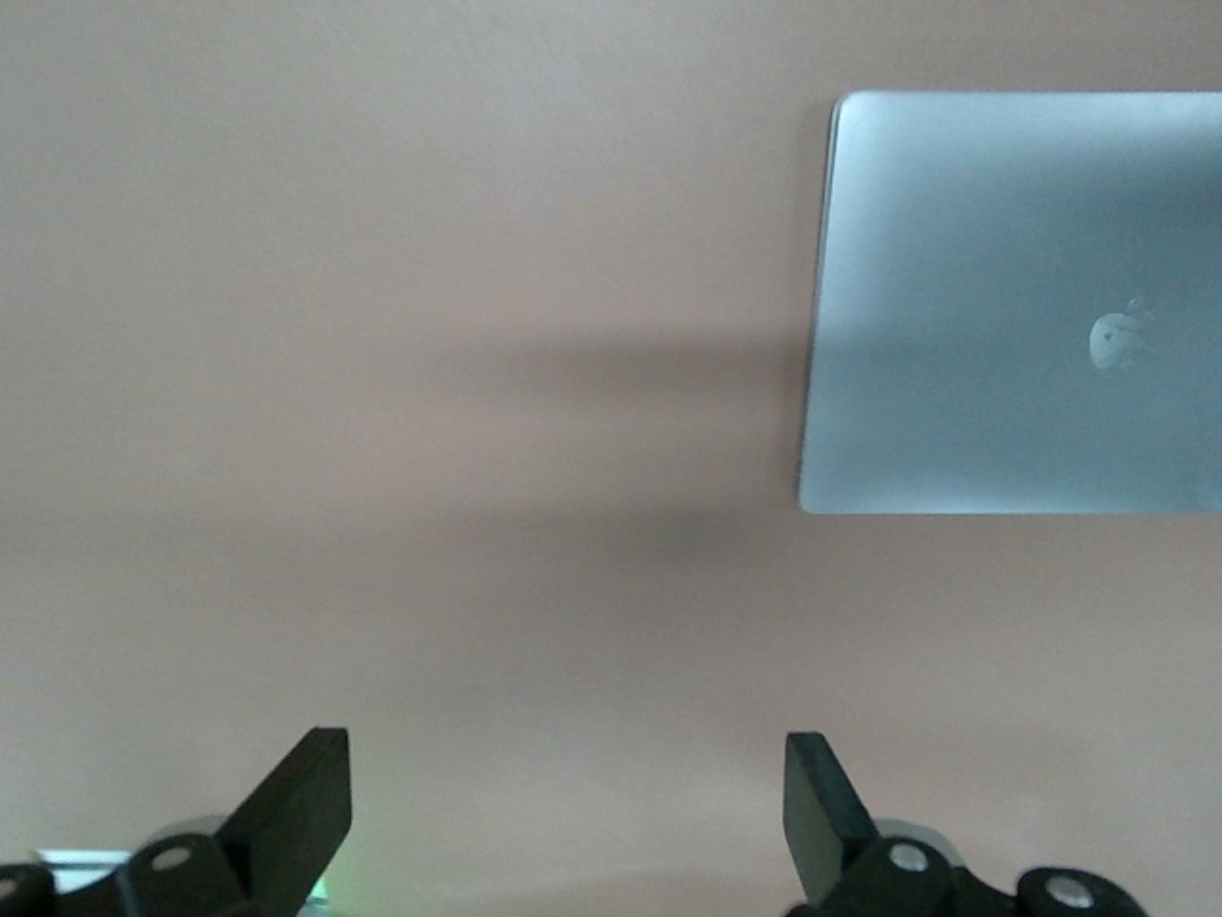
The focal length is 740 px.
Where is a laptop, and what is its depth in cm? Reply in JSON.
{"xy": [1016, 352], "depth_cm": 37.8}
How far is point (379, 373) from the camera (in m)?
0.385
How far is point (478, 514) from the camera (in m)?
0.416
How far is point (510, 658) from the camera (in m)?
0.453
